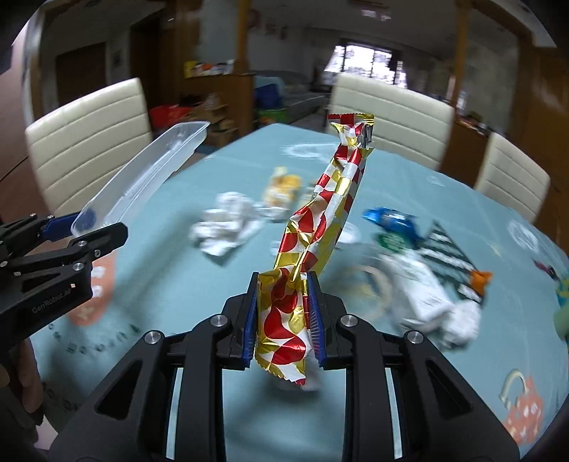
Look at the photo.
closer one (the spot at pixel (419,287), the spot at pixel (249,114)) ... spot at pixel (419,287)
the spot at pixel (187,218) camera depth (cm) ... 26.9
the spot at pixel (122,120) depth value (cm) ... 44.9
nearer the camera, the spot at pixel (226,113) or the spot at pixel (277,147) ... spot at pixel (277,147)
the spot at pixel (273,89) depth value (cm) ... 237.4
